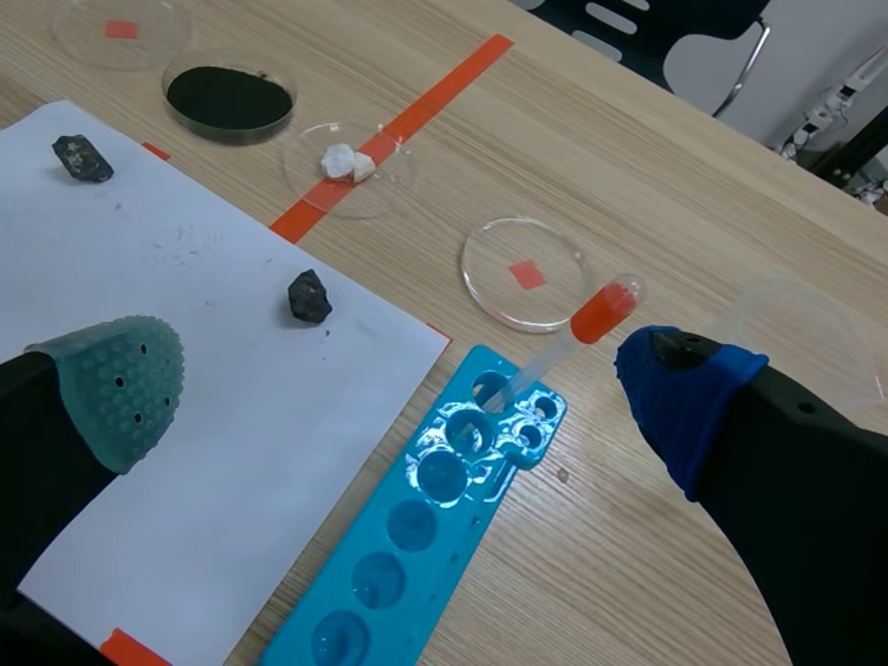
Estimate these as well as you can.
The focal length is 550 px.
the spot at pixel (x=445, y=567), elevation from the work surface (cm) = 6.0
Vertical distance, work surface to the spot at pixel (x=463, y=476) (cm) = 7.0
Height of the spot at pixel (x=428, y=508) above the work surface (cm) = 7.0
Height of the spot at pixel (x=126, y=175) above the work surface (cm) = 0.0
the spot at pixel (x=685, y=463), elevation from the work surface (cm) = 19.2
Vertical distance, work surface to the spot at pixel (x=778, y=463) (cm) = 21.2
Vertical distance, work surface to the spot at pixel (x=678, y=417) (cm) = 19.5
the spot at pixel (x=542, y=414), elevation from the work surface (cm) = 7.0
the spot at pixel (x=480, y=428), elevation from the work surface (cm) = 6.9
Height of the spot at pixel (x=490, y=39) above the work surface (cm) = 0.0
